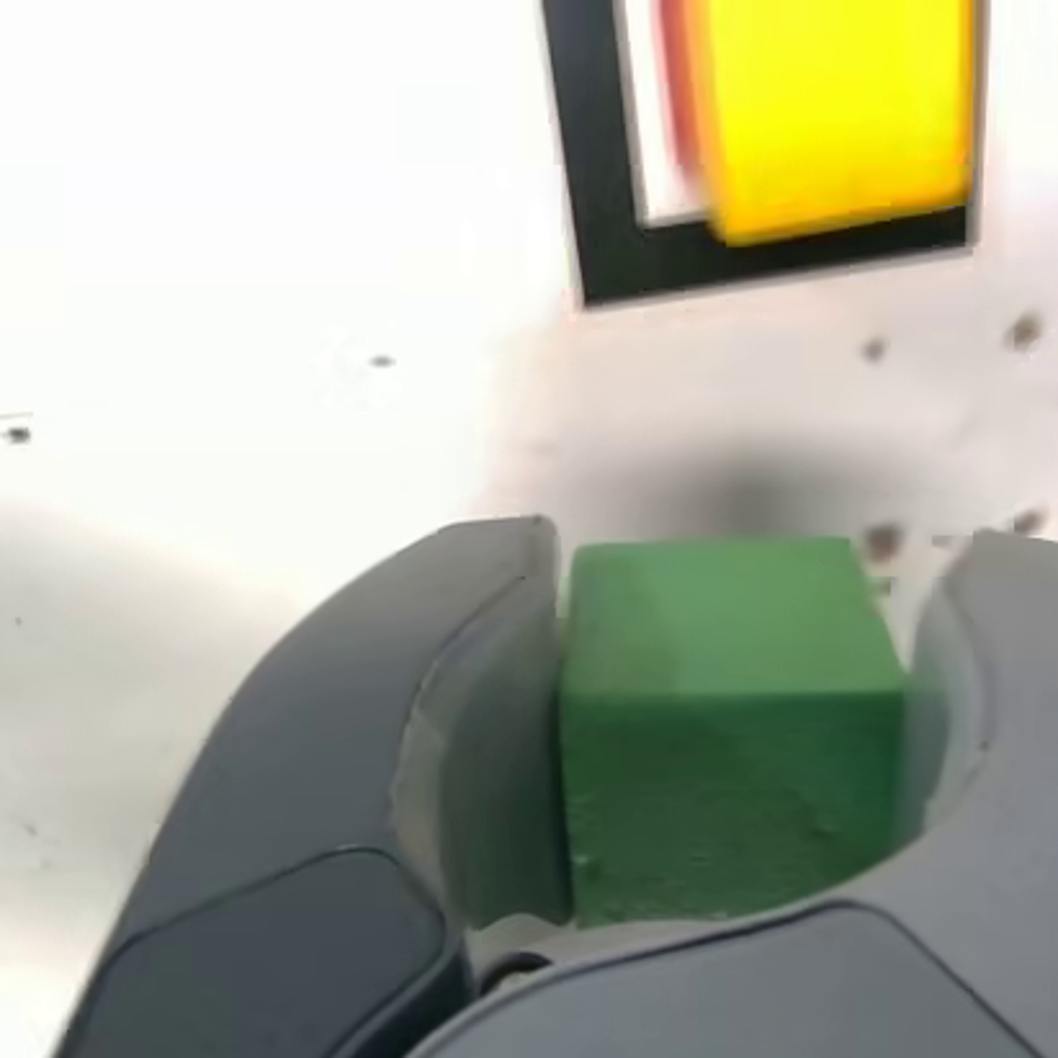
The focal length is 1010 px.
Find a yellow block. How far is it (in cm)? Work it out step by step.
Location: (832, 104)
Edges: (696, 122), (974, 122)
Span in the image = 974 - 696 = 278 px
Actual span ≈ 5.3 cm
Distance from the camera = focal length × actual span / span in the image = 1010 × 5.3 / 278 = 19.3 cm
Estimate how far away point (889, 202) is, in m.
0.200
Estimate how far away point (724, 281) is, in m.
0.250
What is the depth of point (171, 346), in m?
0.257
